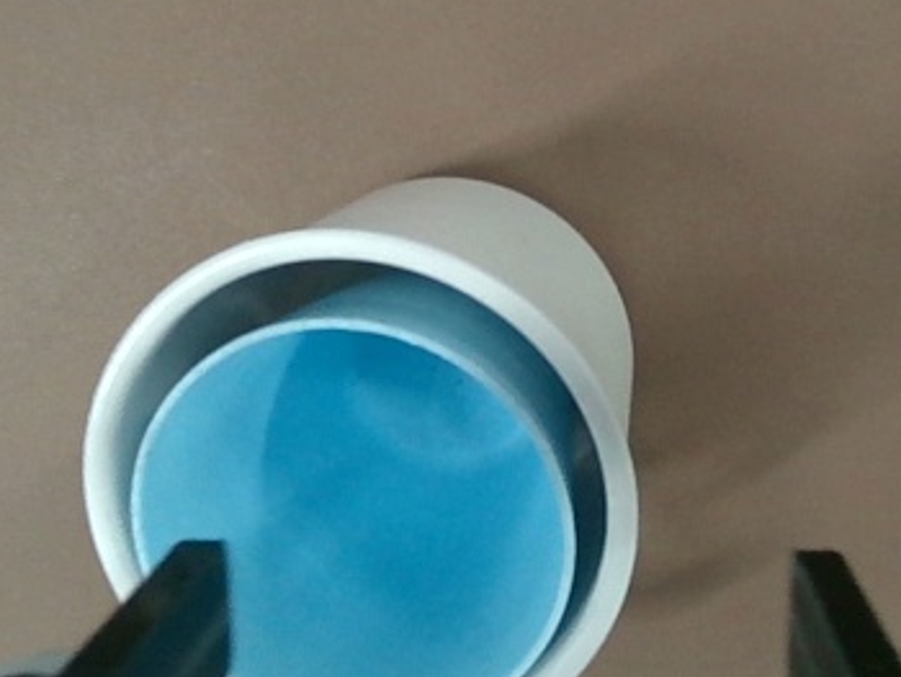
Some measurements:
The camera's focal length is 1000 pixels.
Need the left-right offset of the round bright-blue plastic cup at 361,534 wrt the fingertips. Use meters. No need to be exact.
left: 0.03 meters
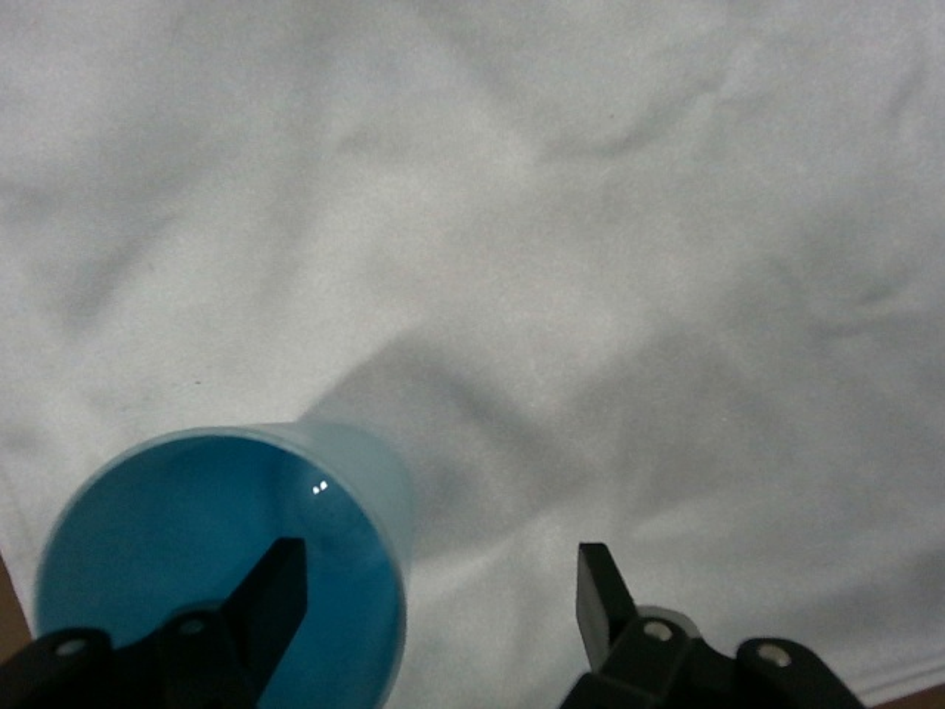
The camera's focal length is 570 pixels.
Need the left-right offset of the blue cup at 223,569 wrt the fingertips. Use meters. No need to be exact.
left: 0.07 meters
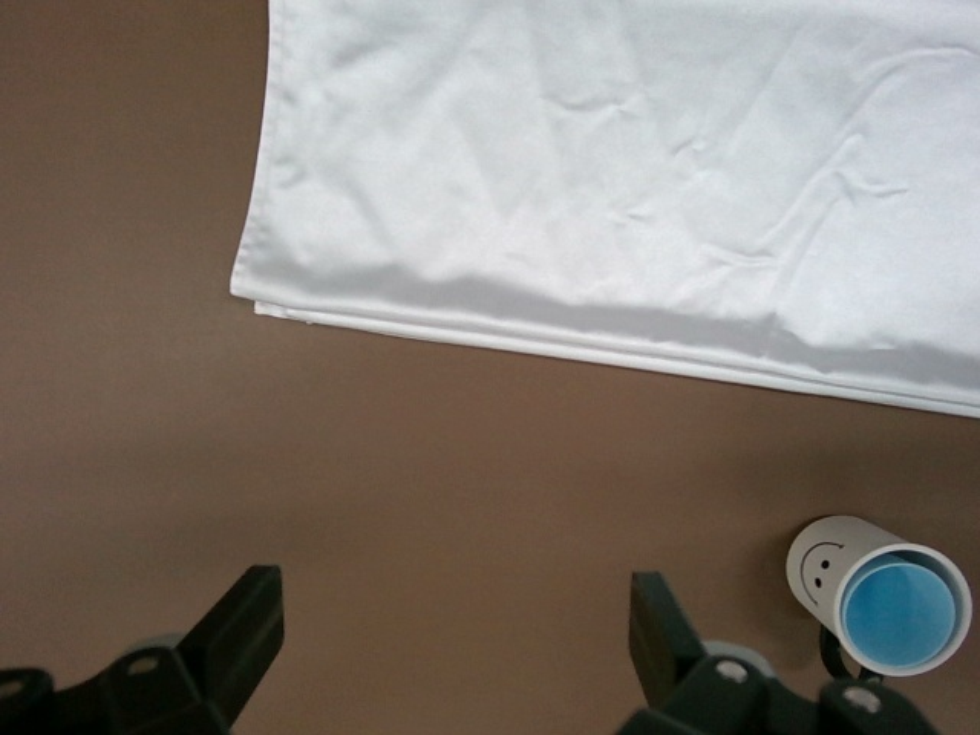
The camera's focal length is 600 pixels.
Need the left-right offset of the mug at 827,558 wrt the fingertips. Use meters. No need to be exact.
right: 0.26 meters
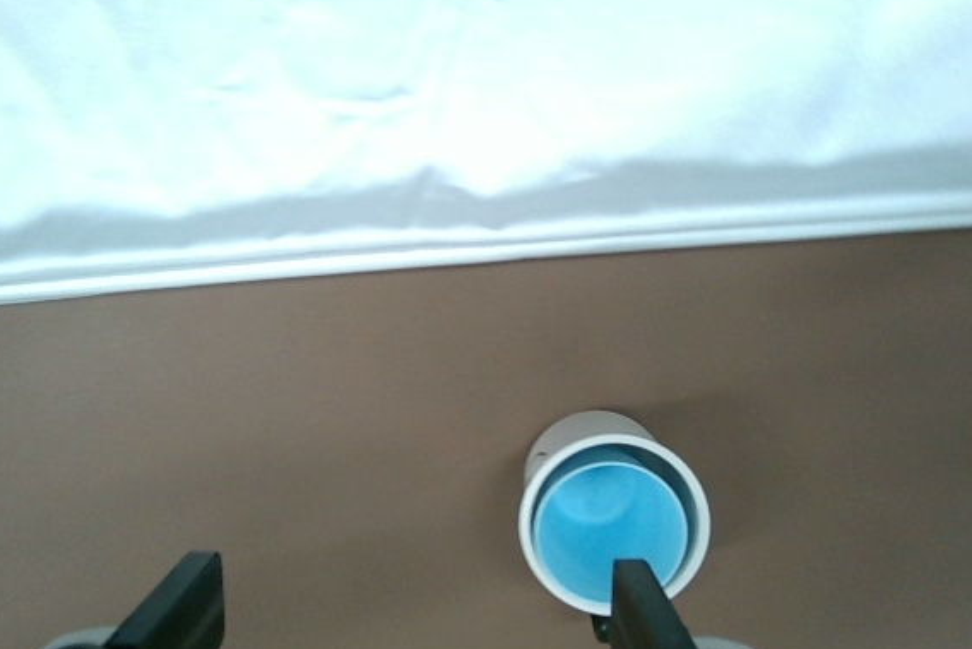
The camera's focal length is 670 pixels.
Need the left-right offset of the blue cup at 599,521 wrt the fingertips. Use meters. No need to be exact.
right: 0.08 meters
